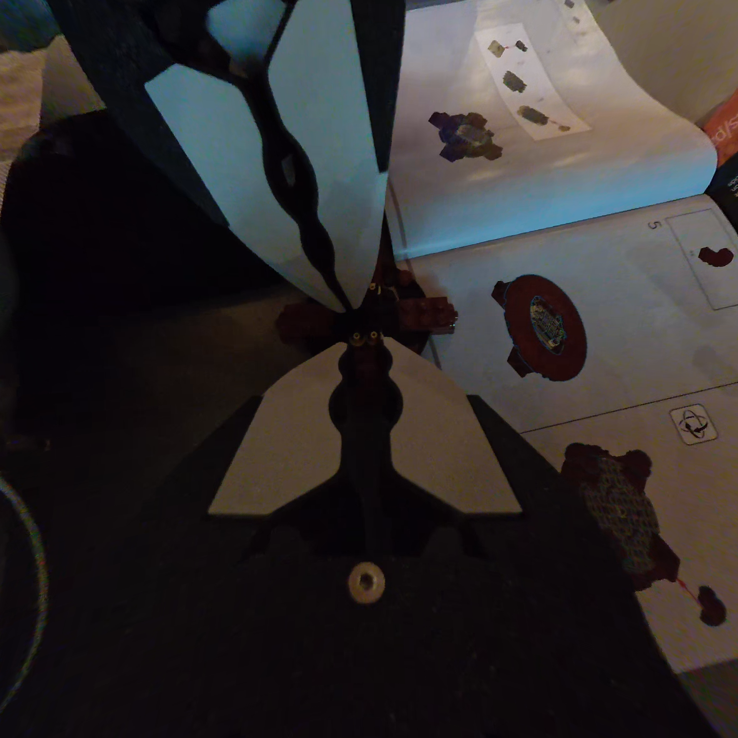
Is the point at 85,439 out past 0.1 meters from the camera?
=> Yes
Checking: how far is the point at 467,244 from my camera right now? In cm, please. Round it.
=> 17 centimeters.
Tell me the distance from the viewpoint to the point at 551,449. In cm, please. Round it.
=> The camera is 14 centimeters from the point at 551,449.
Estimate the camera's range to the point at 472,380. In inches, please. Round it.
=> It's about 6 inches away.
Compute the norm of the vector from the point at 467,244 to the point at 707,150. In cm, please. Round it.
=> About 13 centimeters, straight-line.
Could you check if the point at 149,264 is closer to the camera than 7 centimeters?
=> No
